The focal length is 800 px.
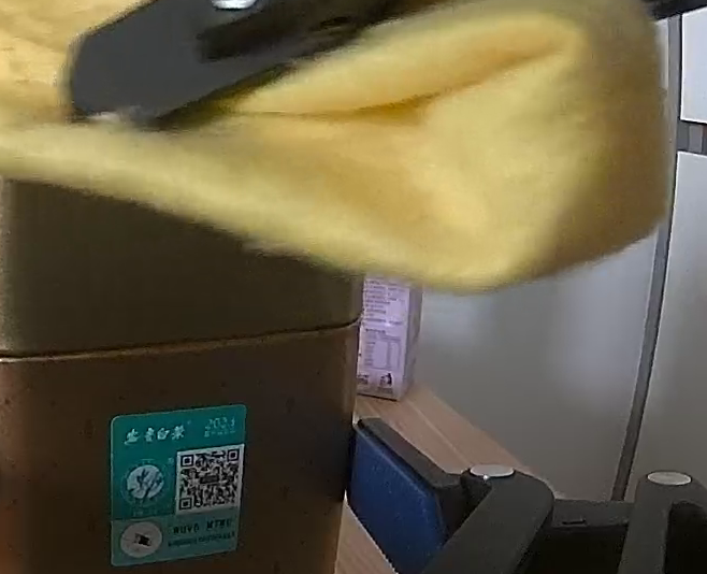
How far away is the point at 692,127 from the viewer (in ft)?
2.312

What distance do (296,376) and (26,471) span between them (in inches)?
1.67

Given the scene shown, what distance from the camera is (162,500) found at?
0.381ft

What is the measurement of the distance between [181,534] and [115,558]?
0.035 ft

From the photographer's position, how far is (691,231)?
0.716 meters

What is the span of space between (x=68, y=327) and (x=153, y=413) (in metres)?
0.018

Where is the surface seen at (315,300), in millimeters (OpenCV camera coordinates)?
(-6, 2, 122)

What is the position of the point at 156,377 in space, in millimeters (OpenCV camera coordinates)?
(-28, 13, 112)

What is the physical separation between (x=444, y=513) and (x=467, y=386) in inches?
25.97

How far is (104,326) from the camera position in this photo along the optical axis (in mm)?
107

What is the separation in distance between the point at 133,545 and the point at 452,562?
0.054 meters

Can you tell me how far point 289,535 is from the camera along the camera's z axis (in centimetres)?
12.9

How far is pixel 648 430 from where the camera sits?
2.567 feet

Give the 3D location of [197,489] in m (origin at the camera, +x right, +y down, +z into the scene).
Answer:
(-0.023, 0.031, 0.118)

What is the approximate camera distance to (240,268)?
0.376ft

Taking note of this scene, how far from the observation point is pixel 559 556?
96mm

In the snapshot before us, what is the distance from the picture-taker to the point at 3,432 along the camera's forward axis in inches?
4.16
